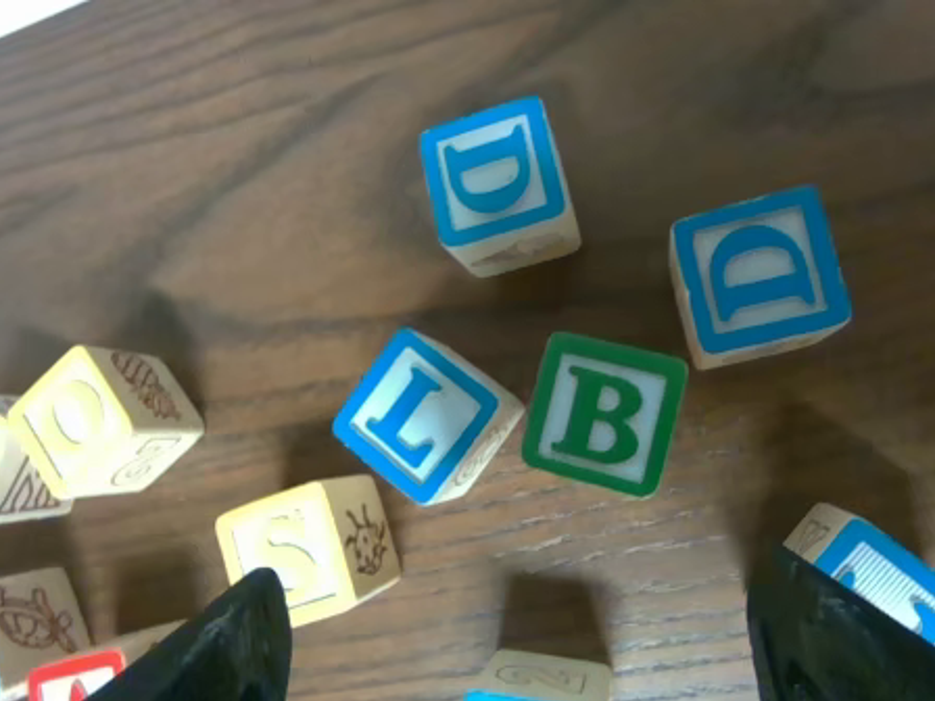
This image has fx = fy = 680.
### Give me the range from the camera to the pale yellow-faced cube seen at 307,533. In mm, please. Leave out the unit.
156

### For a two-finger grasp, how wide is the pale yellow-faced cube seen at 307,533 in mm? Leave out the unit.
39

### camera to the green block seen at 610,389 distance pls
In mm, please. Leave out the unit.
143

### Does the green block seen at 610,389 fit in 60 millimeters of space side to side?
Yes

